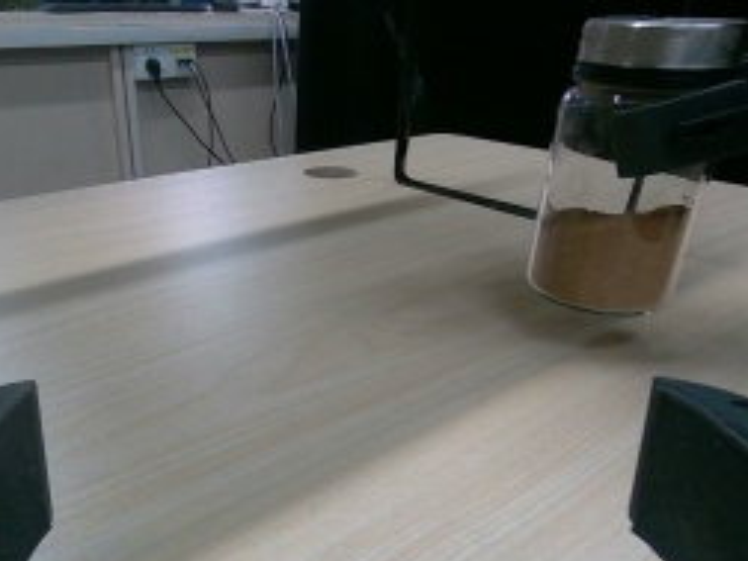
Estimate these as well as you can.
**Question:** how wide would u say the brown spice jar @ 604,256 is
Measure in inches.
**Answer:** 1.5

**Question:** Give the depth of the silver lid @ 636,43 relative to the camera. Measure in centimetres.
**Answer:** 21.7

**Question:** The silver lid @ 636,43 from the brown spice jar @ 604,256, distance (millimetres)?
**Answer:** 76

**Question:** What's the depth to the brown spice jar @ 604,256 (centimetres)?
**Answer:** 25.1

